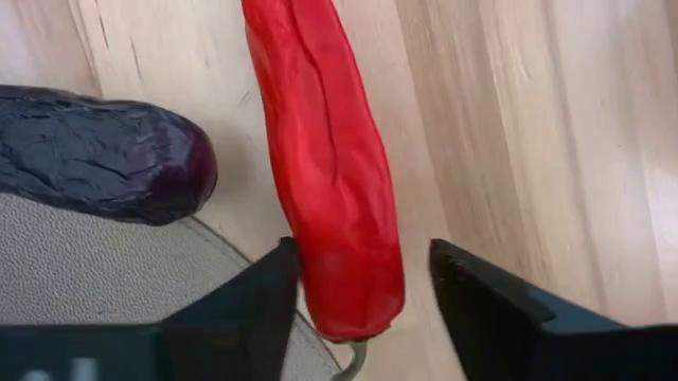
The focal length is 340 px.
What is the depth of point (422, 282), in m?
0.133
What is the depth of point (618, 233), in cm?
12.9
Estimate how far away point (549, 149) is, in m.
0.126
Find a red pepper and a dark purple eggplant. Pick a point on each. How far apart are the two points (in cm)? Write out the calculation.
Red pepper: at (328, 157), depth: about 9.5 cm
Dark purple eggplant: at (111, 160), depth: about 9.6 cm
Offset in the image plane: about 6.1 cm
Depth offset = 9.6 - 9.5 = 0.1 cm
Distance = sqrt(offset in the image plane^2 + depth offset^2) = sqrt(6.1^2 + 0.1^2) = 6.1 cm
